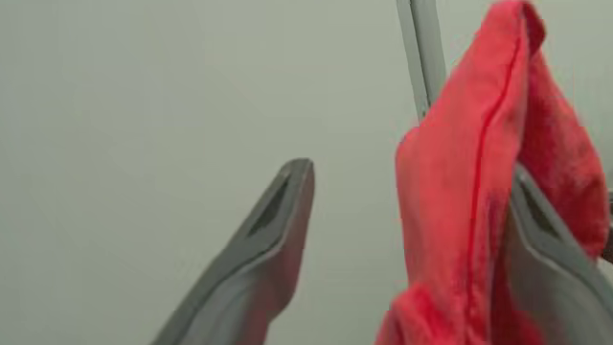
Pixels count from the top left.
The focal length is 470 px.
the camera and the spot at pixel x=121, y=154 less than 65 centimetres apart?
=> yes
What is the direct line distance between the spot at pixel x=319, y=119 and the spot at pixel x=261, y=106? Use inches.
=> 3.4 inches
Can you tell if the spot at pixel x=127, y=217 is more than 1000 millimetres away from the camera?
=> no
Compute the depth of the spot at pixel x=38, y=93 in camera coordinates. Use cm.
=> 46.8 centimetres
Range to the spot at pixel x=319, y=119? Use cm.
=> 63.9 centimetres
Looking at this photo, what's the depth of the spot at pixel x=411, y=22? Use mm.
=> 694 millimetres
